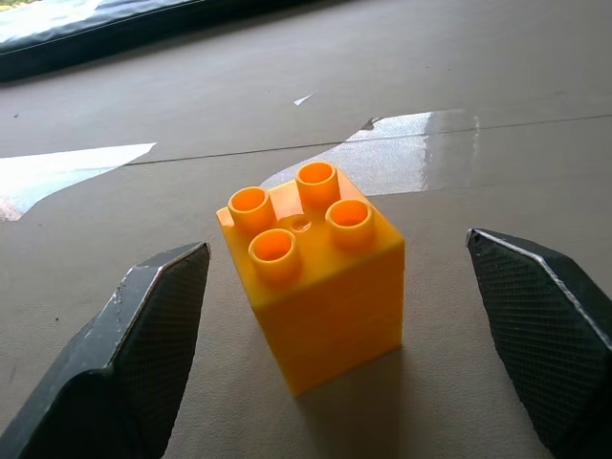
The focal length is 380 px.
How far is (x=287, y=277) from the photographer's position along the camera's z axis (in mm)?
77

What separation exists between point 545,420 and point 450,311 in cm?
3.9

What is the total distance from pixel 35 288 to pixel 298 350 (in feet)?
0.42

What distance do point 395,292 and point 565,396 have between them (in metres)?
0.04

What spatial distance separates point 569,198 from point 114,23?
375 mm

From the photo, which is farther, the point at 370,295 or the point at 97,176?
the point at 97,176

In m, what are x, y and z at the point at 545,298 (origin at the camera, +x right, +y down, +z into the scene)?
(0.044, 0.012, 0.068)

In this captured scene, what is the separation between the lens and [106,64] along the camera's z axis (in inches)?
13.14

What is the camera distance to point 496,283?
0.278 feet

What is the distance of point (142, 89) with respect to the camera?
0.28 meters

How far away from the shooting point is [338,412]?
3.73 inches

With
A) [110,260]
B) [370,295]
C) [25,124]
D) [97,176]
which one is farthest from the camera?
[25,124]

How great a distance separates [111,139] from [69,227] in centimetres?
7.9

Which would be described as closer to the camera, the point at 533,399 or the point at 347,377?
the point at 533,399

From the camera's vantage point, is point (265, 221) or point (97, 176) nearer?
point (265, 221)

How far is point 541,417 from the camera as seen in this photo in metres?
0.07

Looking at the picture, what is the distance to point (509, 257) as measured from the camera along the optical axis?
3.15 inches

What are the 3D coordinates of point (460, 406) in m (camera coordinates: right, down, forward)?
(0.037, 0.042, 0.089)

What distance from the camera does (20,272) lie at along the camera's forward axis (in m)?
0.16

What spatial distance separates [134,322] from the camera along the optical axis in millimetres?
62

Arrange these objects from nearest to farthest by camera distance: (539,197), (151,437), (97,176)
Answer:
(151,437), (539,197), (97,176)

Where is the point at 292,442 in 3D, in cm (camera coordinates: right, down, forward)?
(-0.3, 5.2, 9.1)

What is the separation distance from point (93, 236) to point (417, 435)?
0.514 ft
